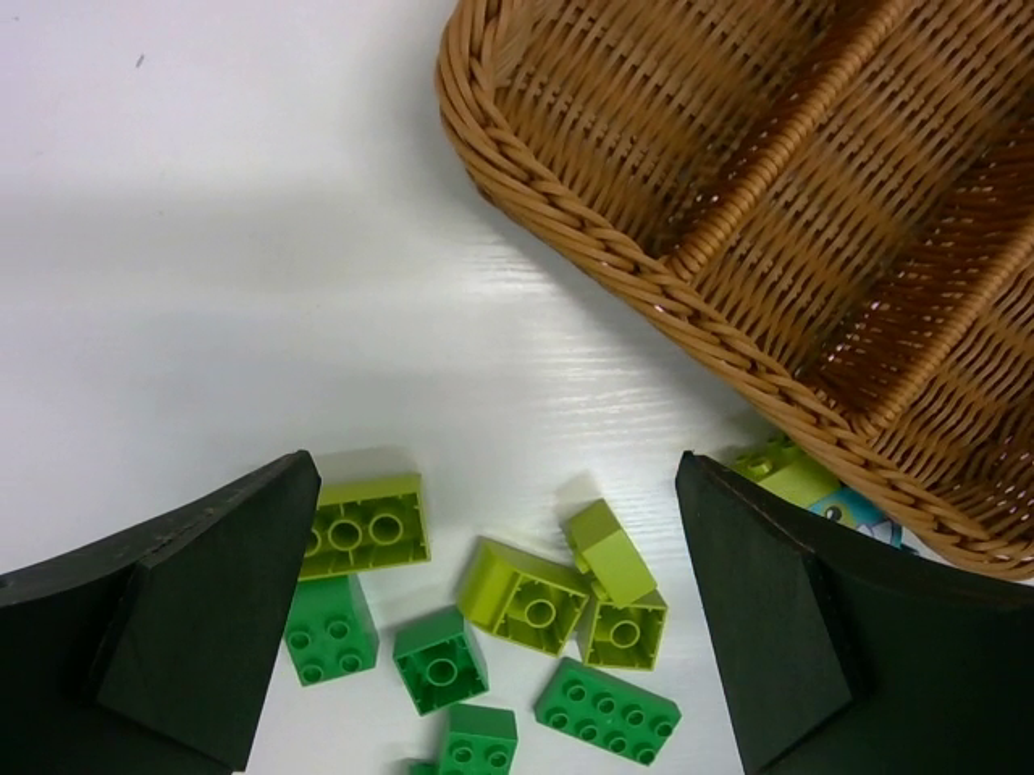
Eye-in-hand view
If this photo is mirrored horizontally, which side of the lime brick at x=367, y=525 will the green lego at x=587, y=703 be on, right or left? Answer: left
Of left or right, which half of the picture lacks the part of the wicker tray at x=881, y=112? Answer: left
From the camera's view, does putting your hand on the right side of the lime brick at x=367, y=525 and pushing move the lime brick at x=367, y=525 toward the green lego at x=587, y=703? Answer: no
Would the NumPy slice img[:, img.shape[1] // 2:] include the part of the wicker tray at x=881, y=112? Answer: yes
